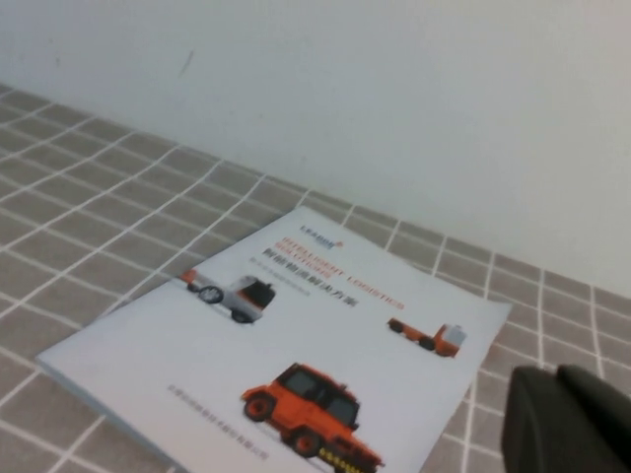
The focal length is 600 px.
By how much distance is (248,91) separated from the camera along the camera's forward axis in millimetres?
597

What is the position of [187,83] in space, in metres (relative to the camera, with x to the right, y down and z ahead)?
(-0.128, -0.169, 0.611)

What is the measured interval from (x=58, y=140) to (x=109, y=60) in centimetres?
10.4

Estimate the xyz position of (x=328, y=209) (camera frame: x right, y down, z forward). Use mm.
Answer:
(15, -40, 597)

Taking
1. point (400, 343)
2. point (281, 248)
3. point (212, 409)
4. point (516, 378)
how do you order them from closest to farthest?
1. point (516, 378)
2. point (212, 409)
3. point (400, 343)
4. point (281, 248)

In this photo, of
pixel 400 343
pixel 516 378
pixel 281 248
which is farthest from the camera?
pixel 281 248

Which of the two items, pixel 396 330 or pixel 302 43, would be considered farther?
pixel 302 43

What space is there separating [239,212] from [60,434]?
28.4 cm

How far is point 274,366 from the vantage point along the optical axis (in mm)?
385

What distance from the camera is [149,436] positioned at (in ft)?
1.04

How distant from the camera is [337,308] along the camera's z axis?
0.46 meters

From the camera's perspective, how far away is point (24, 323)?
1.207 ft

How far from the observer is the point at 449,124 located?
559 mm

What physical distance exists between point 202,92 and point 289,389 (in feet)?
1.18

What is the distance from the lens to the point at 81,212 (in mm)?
488

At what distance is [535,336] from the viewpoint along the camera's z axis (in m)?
0.50

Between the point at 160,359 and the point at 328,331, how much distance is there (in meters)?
0.12

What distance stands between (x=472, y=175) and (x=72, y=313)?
379 millimetres

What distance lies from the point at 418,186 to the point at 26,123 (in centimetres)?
39.4

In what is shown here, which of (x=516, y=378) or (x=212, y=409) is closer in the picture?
(x=516, y=378)

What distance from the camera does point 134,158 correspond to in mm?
593

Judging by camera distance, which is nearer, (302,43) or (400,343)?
(400,343)

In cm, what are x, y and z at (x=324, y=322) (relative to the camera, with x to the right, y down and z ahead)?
(0.8, 5.4, 43.8)
